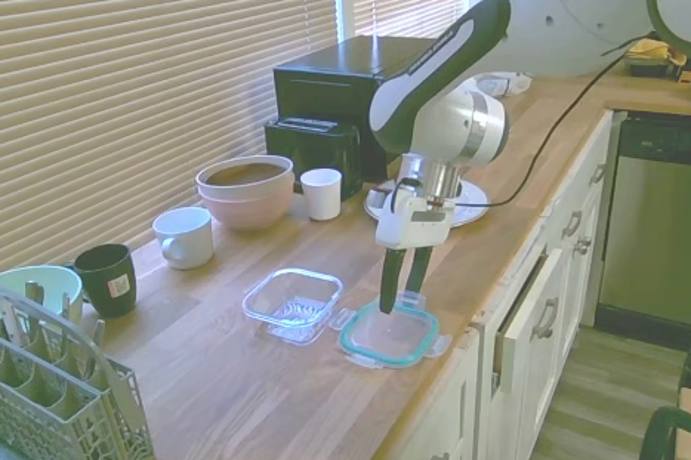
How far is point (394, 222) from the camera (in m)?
0.775
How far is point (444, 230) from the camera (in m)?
0.922
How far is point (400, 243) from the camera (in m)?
0.787
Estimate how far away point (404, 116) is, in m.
0.684
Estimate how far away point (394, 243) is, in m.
0.778
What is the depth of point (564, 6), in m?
0.518
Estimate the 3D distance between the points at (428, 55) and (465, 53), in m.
0.065
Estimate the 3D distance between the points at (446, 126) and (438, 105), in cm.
2.7
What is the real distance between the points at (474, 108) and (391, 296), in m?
0.286
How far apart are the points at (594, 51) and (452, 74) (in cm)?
14.1
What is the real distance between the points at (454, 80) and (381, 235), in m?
0.245
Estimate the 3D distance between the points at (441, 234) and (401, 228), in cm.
15.5
